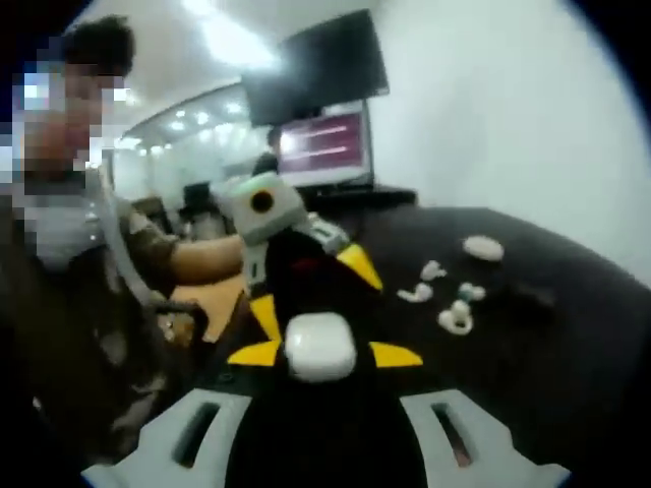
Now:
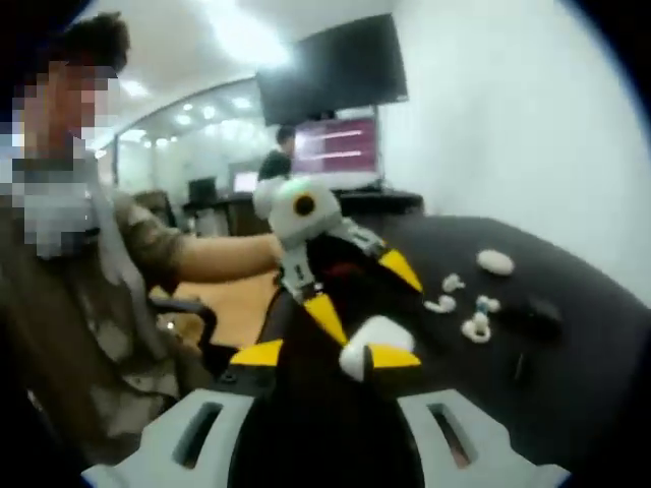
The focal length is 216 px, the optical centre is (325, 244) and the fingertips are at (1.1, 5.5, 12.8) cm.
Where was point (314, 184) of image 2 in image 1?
[274, 180]
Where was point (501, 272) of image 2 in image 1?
[490, 259]
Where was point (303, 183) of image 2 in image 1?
[261, 179]
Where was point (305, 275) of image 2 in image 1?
[259, 272]
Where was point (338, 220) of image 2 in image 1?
[302, 215]
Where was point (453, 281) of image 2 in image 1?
[432, 268]
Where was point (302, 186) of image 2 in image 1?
[259, 182]
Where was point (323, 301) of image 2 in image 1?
[268, 299]
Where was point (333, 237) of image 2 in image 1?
[297, 233]
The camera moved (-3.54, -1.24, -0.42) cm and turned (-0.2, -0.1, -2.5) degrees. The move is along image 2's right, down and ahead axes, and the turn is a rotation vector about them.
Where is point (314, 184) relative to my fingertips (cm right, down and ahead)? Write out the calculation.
In image 1: (274, 180)
Lens distortion: small
With the camera's turn undone = (274, 180) rotated by (0.2, 0.1, 2.5) degrees = (277, 177)
Parallax in x = 277 − 314 = -37 px
Pixels from centre = 277 − 325 = -48 px
Depth = (focal length × move right − pixels from centre × move ahead) ÷ parallax = (216 × (-3.54) − (-48) × (-0.42)) ÷ (-37) = (-764.64 − 20.16) ÷ (-37) = -784.8 ÷ (-37) = 21.2 cm
Right of the camera = (x − centre x) × depth ÷ focal length = (314 − 325) × 21.2 ÷ 216 = -1.1 cm
Down from the camera = (y − centre y) × depth ÷ focal length = (184 − 244) × 21.2 ÷ 216 = -5.9 cm
Offset = (right, down, depth) − fingertips = (-1.1, -5.9, 21.2) − (1.1, 5.5, 12.8) = (-2.2, -11.4, 8.4) cm
Between the fingers? no
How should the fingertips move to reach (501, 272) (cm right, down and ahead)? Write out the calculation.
In image 1: (490, 259)
Lens distortion: too large to triangulate
Depth ≈ 23.1 cm
Right of the camera ≈ 25.3 cm
Down from the camera ≈ 4.1 cm
Offset = (right, down, depth) − fingertips = (25.3, 4.1, 23.1) − (1.1, 5.5, 12.8) = (24.2, -1.4, 10.3) cm
Between the fingers? no
